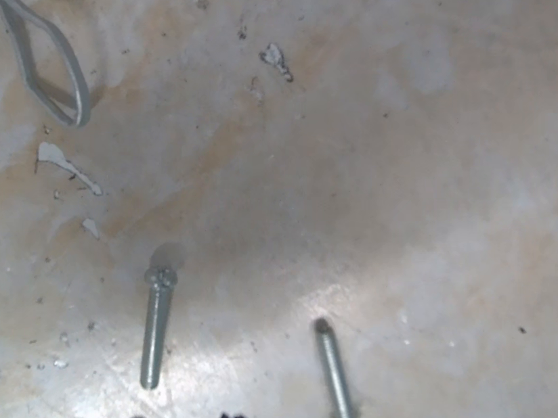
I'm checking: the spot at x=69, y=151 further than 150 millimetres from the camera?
No
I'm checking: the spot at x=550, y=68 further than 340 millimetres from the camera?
No
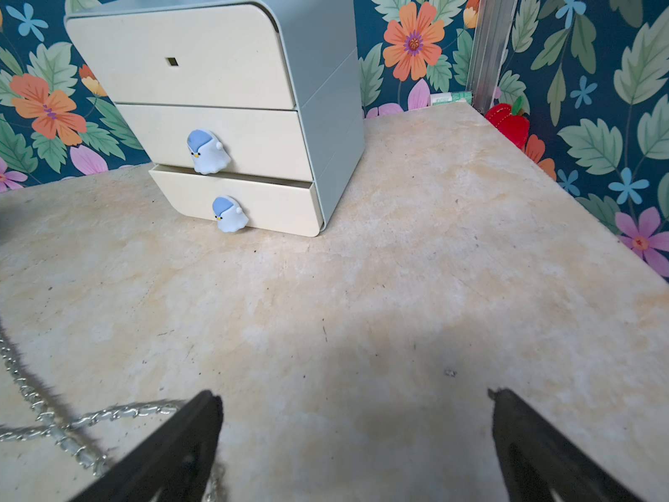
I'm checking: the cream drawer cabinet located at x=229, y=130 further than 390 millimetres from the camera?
No
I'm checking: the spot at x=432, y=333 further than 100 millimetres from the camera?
Yes
